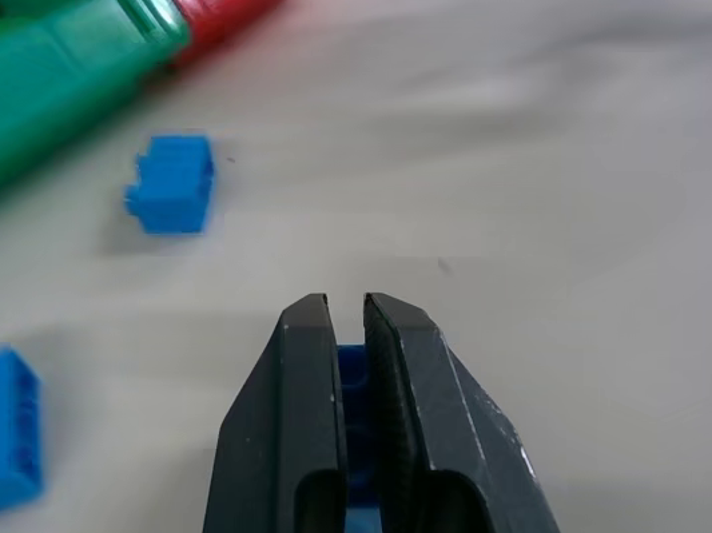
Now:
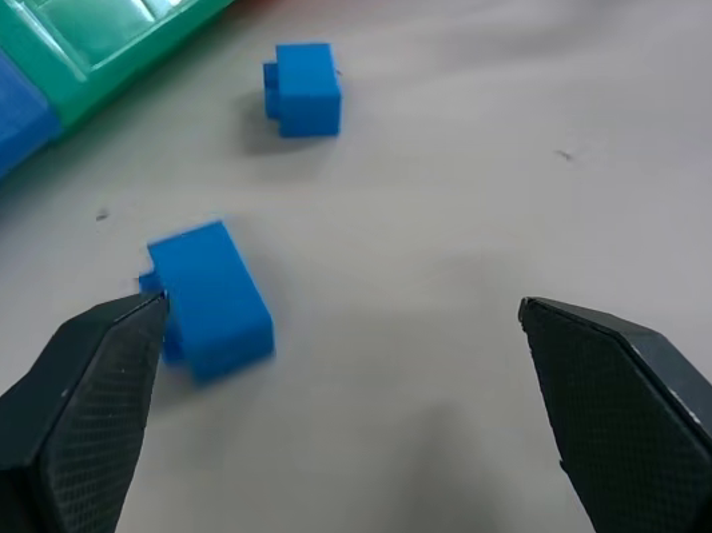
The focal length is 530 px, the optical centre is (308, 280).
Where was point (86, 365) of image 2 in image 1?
on the gripper
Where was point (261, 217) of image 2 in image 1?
[90, 329]
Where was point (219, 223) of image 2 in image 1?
[8, 352]
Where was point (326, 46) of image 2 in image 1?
[203, 137]
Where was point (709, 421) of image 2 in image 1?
on the gripper
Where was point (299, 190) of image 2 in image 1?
[142, 298]
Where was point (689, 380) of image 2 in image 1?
on the gripper
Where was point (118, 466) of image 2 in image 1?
on the gripper
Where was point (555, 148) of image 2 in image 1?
[437, 257]
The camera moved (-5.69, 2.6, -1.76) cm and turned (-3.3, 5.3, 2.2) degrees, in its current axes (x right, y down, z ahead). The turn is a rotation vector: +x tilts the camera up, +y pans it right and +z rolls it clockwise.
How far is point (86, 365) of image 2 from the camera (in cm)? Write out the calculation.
Match in image 1: it moves with the camera, so can't triangulate
Depth by eye ≈ 6.7 cm
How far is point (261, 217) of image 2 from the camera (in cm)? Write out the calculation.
Match in image 1: (90, 329)
Lens distortion: small
Without the rotation = (90, 329) rotated by (3.3, -5.3, -2.2) degrees = (33, 309)
Shift in x = 33 − 261 = -228 px
Pixels from centre = 33 − 308 = -275 px
Depth = (focal length × move right − pixels from centre × move ahead) / shift = (530 × (-5.69) − (-275) × (-1.76)) / (-228) = (-3015.7 − 484) / (-228) = -3499.7 / (-228) = 15.3 cm
